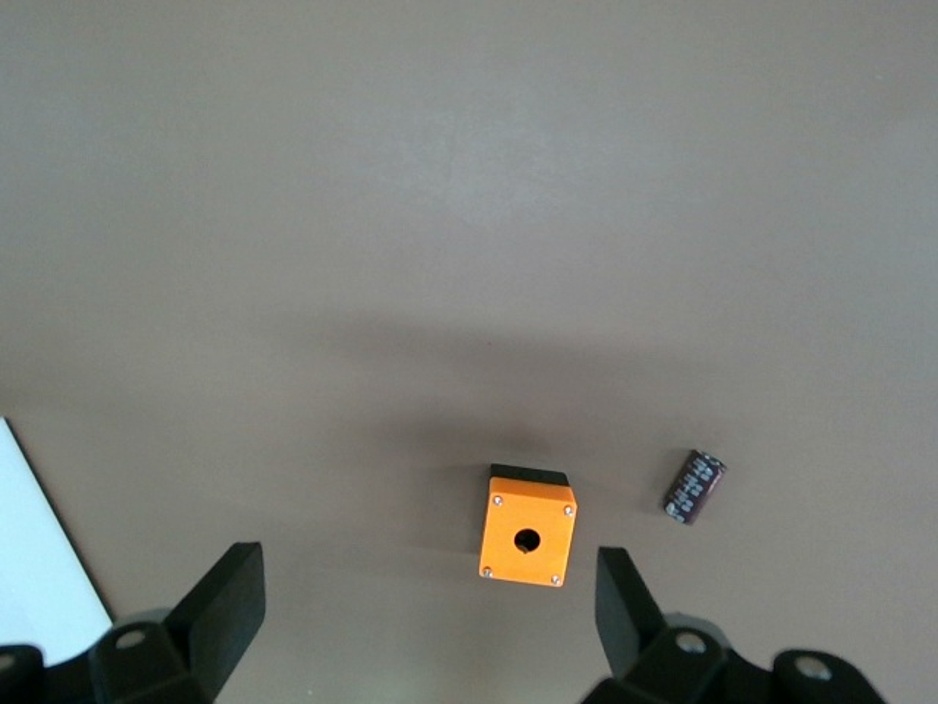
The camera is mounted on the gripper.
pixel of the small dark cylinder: x=693, y=487
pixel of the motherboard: Not in view
